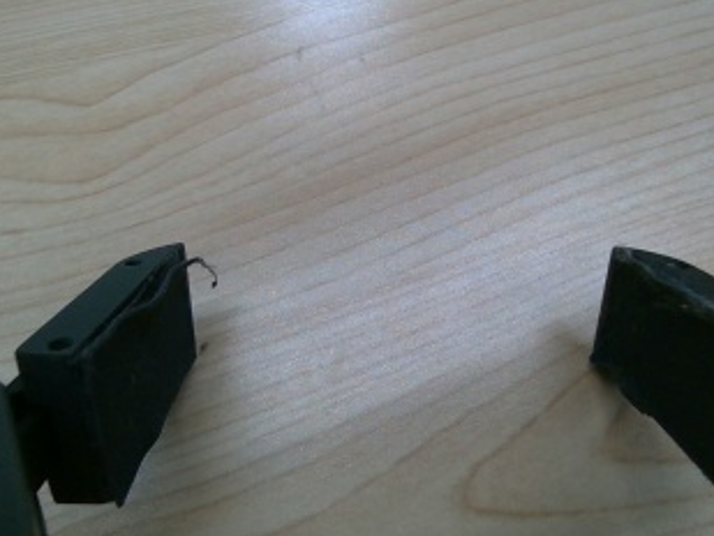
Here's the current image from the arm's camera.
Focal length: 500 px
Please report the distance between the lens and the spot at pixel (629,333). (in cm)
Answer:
8.2 cm
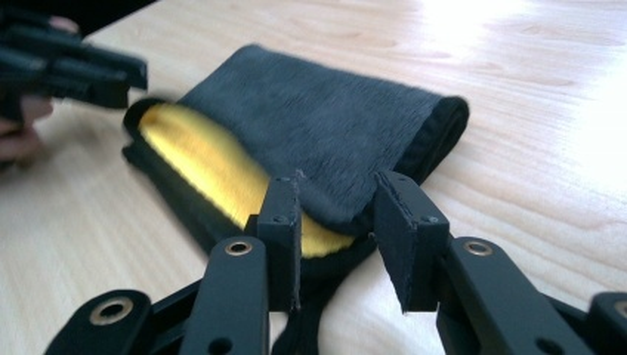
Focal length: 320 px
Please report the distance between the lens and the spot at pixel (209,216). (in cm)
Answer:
18.2 cm
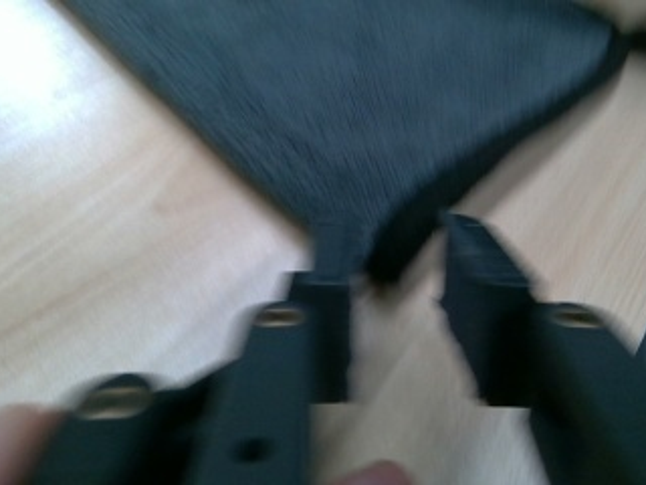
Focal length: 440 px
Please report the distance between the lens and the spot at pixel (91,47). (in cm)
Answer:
16.3 cm
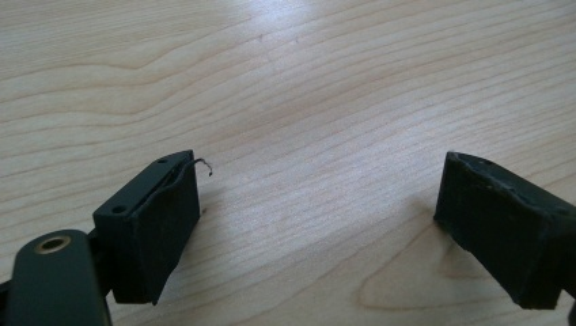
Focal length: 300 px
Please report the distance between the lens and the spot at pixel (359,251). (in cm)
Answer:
9.5 cm
